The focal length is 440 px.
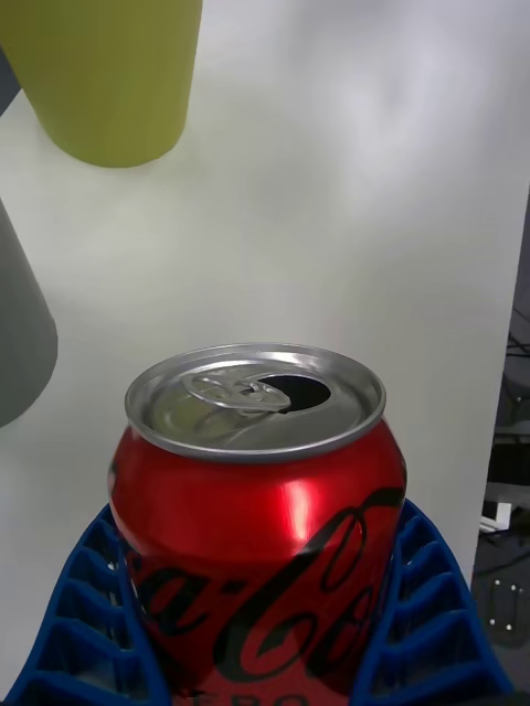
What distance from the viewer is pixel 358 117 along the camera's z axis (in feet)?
1.815

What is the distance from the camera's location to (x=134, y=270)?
0.432 meters

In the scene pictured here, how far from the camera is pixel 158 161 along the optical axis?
0.474 m

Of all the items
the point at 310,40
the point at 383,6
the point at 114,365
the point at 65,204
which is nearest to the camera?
the point at 114,365

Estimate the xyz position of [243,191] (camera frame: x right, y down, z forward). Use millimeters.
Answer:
(-22, -184, 485)

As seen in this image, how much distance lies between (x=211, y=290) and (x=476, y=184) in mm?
383

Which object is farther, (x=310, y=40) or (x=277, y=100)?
(x=310, y=40)

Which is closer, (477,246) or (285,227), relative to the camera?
(285,227)

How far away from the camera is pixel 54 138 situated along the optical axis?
438 millimetres

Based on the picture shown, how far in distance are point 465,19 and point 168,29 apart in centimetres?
56.5

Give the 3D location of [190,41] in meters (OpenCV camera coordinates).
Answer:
(-0.063, -0.273, 0.374)

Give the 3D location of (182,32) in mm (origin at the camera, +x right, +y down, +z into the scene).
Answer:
(-66, -264, 350)

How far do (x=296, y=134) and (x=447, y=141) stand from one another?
0.693ft

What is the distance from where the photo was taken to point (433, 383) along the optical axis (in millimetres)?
461

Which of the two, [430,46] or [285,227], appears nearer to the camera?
[285,227]

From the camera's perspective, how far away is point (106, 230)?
0.439m

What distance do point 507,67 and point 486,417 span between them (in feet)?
1.781

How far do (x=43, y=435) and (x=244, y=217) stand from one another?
0.970 feet

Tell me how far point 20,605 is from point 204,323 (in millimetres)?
277

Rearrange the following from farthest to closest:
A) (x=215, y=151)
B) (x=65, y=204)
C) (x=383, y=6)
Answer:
(x=383, y=6), (x=215, y=151), (x=65, y=204)

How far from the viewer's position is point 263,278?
45.7 centimetres

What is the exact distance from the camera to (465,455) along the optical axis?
0.443 metres

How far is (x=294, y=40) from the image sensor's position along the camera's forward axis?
0.571m
